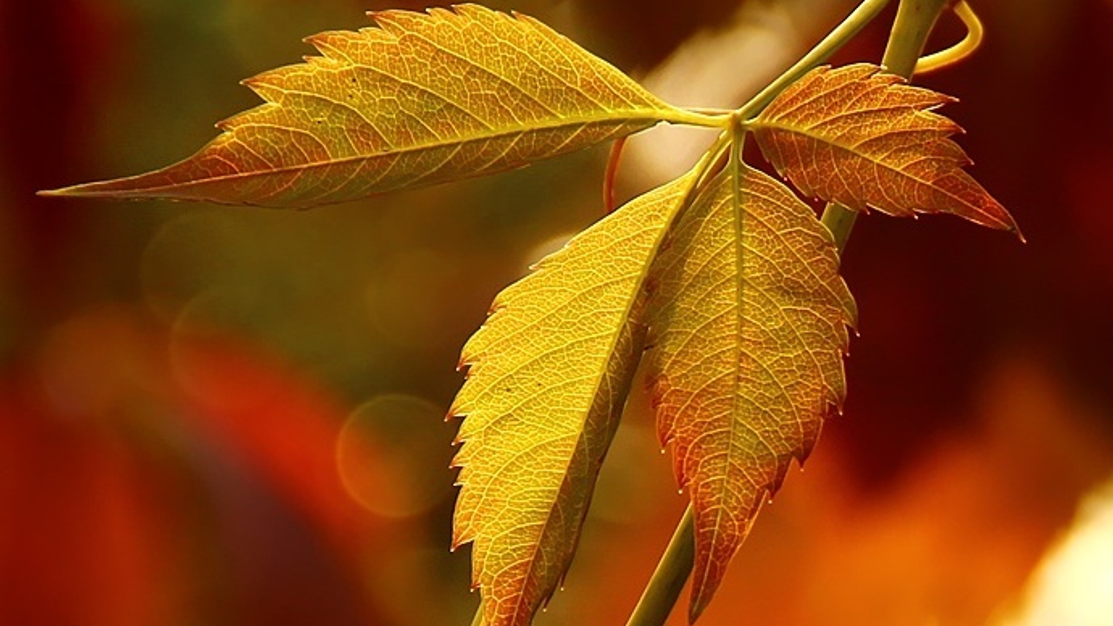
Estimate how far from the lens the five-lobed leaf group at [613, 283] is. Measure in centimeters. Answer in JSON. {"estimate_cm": 25.1}
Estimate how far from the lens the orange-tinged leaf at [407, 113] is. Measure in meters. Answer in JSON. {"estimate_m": 0.254}
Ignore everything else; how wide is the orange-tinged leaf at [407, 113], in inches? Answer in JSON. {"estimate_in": 0.6}
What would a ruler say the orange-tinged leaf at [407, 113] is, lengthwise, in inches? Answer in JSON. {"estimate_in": 1.9}
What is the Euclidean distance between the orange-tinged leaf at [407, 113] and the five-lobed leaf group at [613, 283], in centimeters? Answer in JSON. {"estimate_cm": 2.3}
